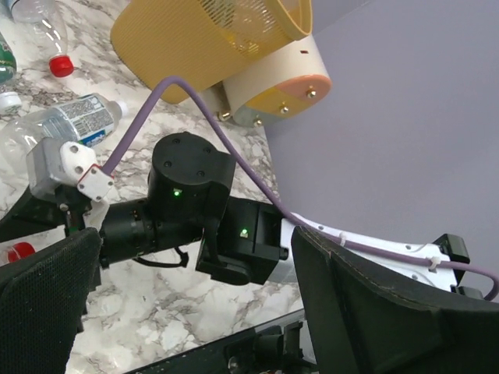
- To slide the white cap located at (7, 103) toward the centre of the photo, which side of it should you push on, right or left?
- Left
- Which way should the gripper move sideways to back away from the bottle located at (80, 121), right or left, from the camera's view?
- Right
- Sweeping a ruler's edge bottom-to-top across the picture, which object does it meet first, the red cap located at (23, 247) or the white cap located at (7, 103)?
- The red cap
